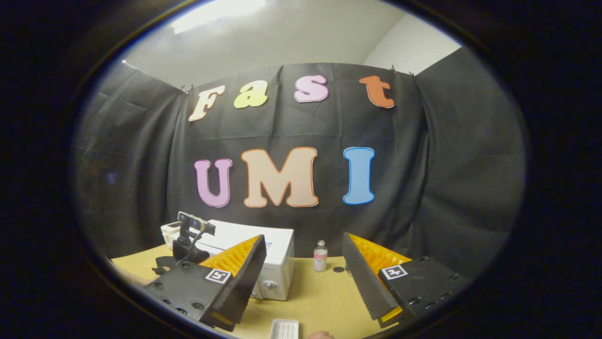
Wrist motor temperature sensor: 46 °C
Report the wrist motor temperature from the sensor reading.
The wrist motor temperature is 46 °C.
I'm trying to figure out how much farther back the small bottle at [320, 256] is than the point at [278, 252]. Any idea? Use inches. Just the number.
5.8
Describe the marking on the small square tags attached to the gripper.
Black-and-white fiducial marker pattern
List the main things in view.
Colourful letters, black curtain, white box-shaped object, small bottle, white tray, gripper jaws, table
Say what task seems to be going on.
Tabletop manipulation with a gripper; exact task unclear
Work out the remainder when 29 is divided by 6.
The remainder is 5, since 6 times 4 is 24.
